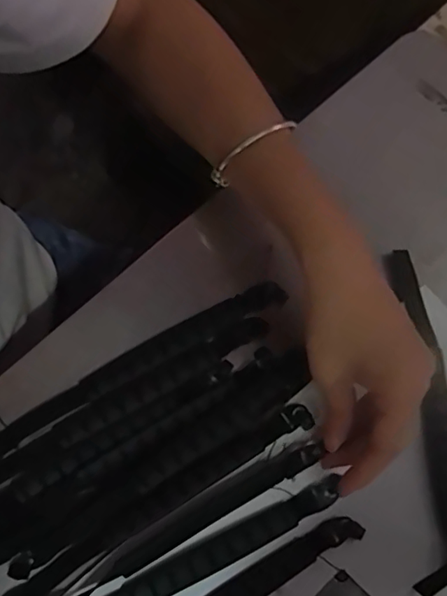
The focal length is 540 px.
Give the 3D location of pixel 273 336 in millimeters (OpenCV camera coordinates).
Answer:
(32, 27, 366)

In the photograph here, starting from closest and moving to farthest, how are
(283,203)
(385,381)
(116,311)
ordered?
(385,381)
(283,203)
(116,311)

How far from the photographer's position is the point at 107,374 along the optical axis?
340mm

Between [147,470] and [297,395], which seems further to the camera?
[297,395]

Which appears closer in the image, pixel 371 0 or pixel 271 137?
pixel 271 137

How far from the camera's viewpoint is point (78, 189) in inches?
49.91

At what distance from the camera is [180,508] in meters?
0.313

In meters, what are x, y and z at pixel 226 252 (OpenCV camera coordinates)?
(0.001, -0.032, 0.419)

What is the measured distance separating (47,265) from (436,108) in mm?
337

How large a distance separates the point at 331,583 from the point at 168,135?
0.787 metres

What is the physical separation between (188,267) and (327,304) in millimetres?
139

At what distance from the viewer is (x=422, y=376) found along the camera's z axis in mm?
305

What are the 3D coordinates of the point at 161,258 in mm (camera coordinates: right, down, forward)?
(-46, -27, 396)

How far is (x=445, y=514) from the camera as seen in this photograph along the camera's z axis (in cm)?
33.8

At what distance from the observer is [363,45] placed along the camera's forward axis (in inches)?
20.47

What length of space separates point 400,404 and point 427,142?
0.721 feet

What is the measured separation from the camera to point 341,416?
32.1 cm

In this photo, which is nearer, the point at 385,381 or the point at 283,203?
the point at 385,381

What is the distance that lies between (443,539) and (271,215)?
0.736ft

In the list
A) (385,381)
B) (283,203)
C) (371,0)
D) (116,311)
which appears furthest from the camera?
(371,0)

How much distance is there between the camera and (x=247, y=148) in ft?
1.123

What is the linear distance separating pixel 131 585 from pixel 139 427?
96 millimetres

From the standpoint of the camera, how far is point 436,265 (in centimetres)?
39.7
